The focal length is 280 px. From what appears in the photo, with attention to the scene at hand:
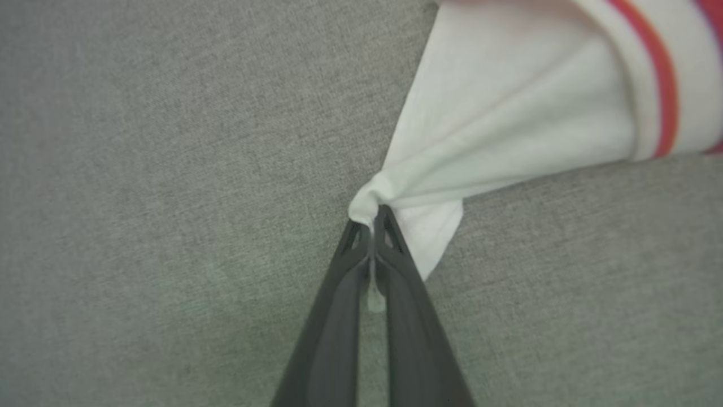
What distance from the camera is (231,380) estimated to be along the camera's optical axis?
0.353 feet

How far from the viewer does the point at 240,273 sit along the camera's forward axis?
0.11 meters

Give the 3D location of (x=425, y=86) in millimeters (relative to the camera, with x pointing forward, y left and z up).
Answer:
(99, -23, 39)

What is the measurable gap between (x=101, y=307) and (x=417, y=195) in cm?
14.7

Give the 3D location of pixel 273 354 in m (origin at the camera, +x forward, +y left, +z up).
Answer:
(0.105, 0.034, -0.062)

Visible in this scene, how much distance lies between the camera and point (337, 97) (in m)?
0.10

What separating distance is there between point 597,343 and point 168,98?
19.0 centimetres

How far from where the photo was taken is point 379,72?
0.10m

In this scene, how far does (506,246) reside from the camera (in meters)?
0.09

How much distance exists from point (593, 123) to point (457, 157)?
0.04 metres

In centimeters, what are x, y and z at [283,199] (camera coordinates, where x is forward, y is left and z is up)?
(10.5, 3.0, -0.2)

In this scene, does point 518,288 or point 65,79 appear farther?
point 65,79

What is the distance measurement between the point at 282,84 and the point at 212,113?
0.104 ft

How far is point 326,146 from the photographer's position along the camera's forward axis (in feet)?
0.34

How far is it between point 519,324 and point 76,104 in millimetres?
213

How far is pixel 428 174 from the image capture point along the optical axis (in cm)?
9.3

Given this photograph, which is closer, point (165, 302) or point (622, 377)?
point (622, 377)

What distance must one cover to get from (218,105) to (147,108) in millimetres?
35

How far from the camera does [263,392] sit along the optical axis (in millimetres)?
106

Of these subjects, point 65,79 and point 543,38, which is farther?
point 65,79

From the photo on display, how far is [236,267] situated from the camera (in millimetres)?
107
